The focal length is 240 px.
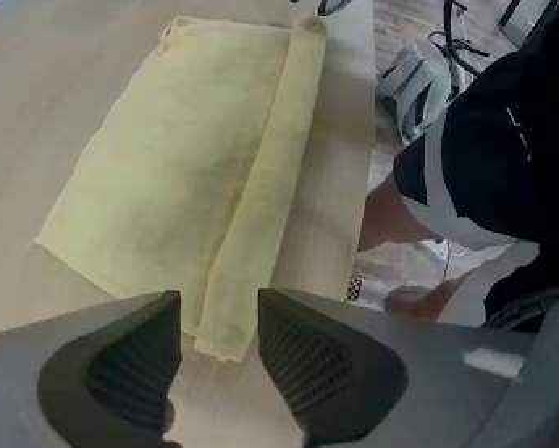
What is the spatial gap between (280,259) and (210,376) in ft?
0.274

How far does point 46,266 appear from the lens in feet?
0.440

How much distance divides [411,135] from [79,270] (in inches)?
47.76

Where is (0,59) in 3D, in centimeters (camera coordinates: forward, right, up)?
(16.8, -44.4, 25.4)

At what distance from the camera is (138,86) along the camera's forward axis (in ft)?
0.585

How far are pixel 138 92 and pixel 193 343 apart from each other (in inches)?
8.41

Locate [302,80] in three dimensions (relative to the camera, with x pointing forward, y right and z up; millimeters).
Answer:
(183, 24, 117)

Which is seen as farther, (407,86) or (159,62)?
(407,86)

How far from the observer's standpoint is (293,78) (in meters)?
0.182

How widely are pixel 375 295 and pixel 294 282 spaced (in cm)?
83.5

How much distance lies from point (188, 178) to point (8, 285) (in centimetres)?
18.0

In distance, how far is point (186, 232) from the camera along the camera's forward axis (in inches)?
6.12

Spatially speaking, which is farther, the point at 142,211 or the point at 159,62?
the point at 159,62

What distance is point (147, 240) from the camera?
150mm

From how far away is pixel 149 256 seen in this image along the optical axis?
148 mm

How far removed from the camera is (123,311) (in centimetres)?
7.3

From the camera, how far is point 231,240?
150 mm

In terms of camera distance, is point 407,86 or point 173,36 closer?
point 173,36

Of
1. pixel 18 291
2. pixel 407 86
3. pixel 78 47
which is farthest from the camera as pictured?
pixel 407 86

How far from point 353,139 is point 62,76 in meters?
0.321

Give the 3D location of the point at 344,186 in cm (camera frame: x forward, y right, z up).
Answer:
(17.6, 4.7, 2.5)

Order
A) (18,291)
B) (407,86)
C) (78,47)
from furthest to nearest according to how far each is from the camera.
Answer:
1. (407,86)
2. (78,47)
3. (18,291)

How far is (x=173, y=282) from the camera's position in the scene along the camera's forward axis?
0.483ft
